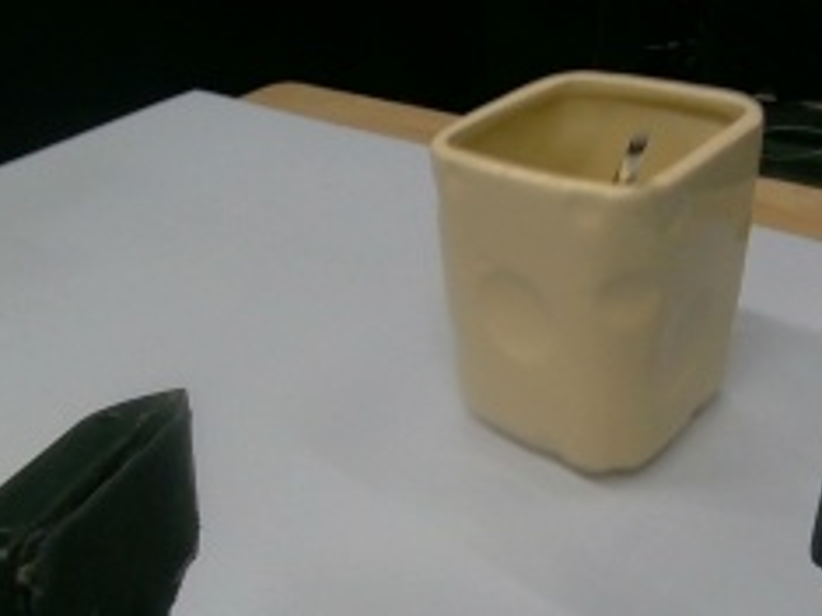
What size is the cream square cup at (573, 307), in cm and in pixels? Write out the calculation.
Physical size ≈ 13.4 cm
Opposite edges: (552, 457), (606, 76)
Size in pixels = √((606 − 552)² + (457 − 76)²) = 385 px
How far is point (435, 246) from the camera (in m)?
0.412
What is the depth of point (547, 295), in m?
0.226
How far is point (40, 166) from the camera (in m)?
0.585
